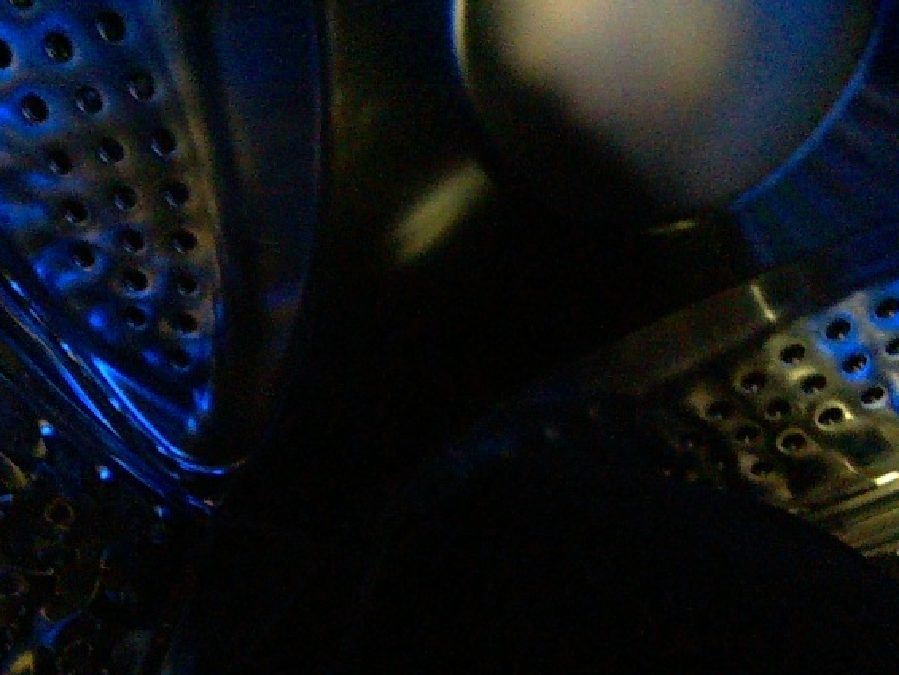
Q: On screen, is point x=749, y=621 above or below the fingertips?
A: Below.
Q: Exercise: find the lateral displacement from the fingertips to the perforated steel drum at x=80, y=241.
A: Left: 0.131 metres.
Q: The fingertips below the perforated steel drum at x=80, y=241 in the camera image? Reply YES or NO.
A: YES.
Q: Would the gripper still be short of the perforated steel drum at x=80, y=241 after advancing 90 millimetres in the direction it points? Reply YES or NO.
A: YES.
